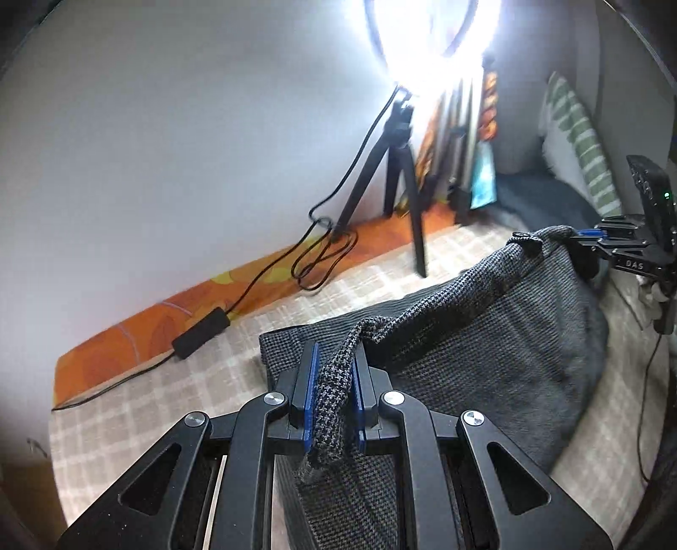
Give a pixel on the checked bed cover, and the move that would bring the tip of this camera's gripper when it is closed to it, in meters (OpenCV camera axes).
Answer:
(169,381), offset (-0.163, 0.065, 0.074)

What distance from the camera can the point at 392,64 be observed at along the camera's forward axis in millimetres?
155

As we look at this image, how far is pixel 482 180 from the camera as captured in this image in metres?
0.341

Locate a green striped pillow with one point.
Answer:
(580, 144)

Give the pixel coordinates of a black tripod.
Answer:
(410, 185)

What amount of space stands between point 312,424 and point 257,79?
26.6 cm

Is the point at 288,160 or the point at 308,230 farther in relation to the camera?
the point at 308,230

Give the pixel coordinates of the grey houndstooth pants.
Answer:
(487, 339)

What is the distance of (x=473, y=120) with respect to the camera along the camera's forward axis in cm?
27.9

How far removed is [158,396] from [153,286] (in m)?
0.134

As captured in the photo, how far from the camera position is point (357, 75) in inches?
8.59

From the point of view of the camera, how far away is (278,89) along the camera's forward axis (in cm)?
19.6

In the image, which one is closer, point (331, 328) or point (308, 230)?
point (331, 328)

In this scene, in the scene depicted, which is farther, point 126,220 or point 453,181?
point 453,181

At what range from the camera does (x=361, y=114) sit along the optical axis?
0.256m

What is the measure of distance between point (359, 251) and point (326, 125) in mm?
165

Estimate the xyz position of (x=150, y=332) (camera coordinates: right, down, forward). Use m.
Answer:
(-0.218, 0.061, 0.247)

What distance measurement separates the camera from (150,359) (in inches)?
8.68

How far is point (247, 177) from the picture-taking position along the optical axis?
24.6 centimetres

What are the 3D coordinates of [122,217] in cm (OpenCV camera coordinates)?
(-21.4, -6.4, 19.1)

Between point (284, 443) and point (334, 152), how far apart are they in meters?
0.290

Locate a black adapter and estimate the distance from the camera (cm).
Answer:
(201,332), 23.5 cm
